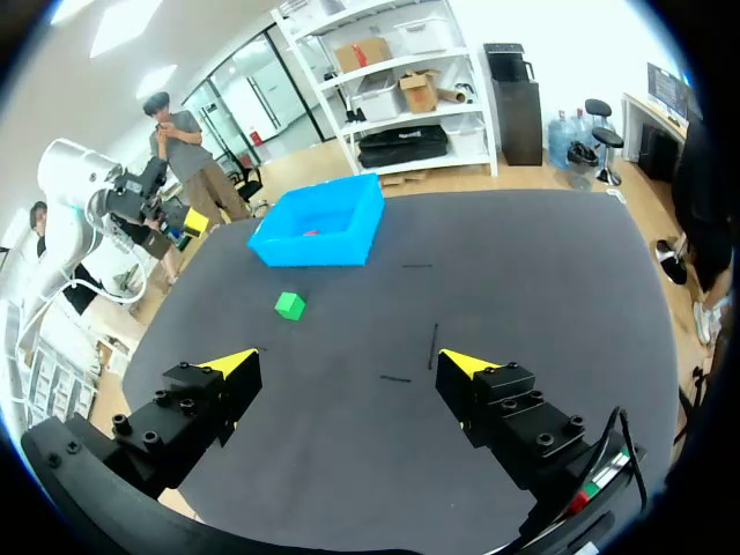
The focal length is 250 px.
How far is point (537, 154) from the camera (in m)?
1.324
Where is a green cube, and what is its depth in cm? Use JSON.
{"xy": [289, 305], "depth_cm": 35.1}
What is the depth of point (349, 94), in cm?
169.7
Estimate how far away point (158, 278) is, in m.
2.251
